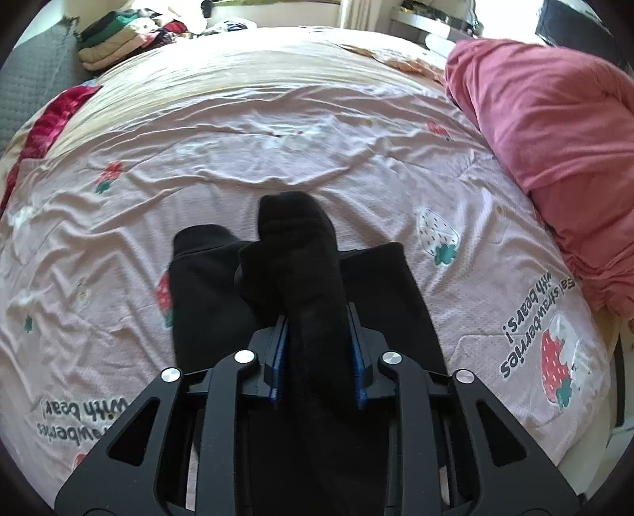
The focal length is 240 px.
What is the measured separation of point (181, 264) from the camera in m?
0.17

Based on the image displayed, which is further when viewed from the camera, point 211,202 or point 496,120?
point 496,120

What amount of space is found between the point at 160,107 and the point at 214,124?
193 millimetres

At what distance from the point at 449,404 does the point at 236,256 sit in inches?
6.64

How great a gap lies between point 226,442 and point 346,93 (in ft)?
1.70

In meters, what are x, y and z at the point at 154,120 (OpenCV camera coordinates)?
(-0.305, -0.250, 0.334)

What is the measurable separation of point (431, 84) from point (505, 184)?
45.5 centimetres

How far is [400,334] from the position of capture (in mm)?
184

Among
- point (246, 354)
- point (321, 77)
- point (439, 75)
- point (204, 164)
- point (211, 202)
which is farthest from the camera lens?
point (439, 75)

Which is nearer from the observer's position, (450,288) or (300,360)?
(300,360)

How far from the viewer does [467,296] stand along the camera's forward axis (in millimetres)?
225

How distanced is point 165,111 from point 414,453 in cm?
55.4

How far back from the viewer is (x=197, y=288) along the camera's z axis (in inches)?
6.49

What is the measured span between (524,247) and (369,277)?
0.27m

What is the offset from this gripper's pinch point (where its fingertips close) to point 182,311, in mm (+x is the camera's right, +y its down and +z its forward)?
(-99, 9, 28)

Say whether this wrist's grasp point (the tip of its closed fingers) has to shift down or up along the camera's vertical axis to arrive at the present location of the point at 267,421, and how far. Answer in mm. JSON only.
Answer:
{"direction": "down", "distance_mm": 67}

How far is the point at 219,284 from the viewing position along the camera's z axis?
16.9 centimetres

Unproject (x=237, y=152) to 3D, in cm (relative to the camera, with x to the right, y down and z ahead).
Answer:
(-11.1, -14.2, 31.2)

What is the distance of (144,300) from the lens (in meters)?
0.20

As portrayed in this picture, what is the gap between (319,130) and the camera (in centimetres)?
34.6

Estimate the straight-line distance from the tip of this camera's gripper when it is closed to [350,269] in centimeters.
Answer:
8.7

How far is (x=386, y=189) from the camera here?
287mm

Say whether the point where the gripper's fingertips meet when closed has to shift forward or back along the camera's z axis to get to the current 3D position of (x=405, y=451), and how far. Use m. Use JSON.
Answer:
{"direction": "back", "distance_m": 0.089}

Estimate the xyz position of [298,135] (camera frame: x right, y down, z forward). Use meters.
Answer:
(-0.027, -0.178, 0.340)

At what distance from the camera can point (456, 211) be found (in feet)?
0.94

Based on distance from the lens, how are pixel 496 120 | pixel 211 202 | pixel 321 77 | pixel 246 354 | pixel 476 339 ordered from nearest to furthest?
pixel 246 354 < pixel 476 339 < pixel 211 202 < pixel 496 120 < pixel 321 77

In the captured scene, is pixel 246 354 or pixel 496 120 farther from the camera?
pixel 496 120
